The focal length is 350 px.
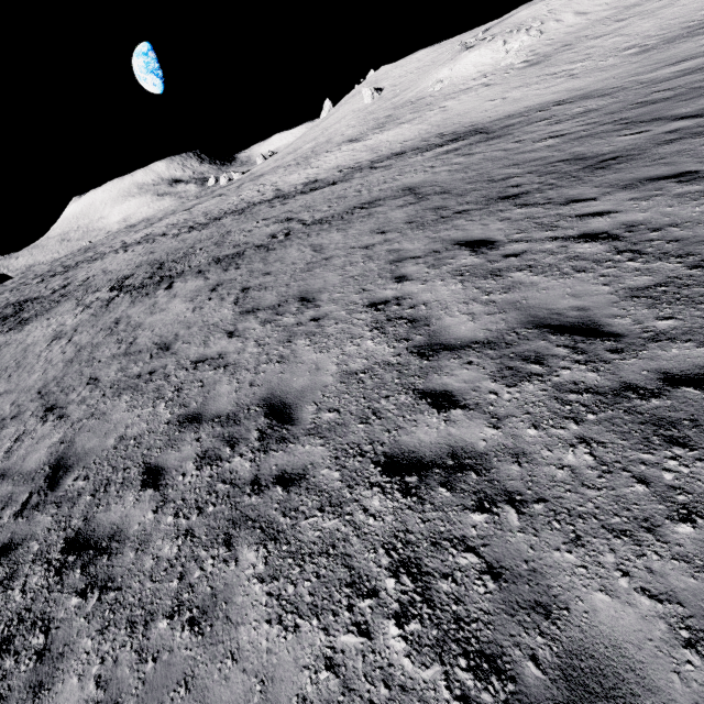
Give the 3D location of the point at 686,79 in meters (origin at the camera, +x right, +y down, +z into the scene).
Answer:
(13.67, -11.11, 14.37)

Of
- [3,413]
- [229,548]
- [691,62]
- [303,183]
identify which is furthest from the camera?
[303,183]

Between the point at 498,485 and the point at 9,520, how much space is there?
688 cm

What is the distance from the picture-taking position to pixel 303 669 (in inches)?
96.2

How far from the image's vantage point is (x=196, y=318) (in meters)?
10.5

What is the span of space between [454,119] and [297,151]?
1729 inches

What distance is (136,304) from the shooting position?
48.8ft

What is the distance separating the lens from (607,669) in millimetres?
1950

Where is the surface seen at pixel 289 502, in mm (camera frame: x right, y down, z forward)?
(-657, 1586, 3719)

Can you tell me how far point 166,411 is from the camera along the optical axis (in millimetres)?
6422

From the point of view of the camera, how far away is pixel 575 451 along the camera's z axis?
10.1 feet

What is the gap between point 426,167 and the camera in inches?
713

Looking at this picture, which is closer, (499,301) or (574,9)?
(499,301)

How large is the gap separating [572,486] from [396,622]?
172 cm

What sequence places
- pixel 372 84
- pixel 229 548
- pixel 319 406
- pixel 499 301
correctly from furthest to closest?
pixel 372 84, pixel 499 301, pixel 319 406, pixel 229 548

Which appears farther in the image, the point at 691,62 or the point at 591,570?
the point at 691,62

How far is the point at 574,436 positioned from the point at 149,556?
4477mm

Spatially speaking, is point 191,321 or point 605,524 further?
point 191,321

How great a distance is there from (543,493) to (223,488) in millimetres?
3435

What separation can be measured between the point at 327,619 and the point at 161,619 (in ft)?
5.30

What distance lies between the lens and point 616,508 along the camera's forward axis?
260 cm

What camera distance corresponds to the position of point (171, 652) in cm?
285

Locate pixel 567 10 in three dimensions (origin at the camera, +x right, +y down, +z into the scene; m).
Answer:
(23.62, -37.51, 38.66)
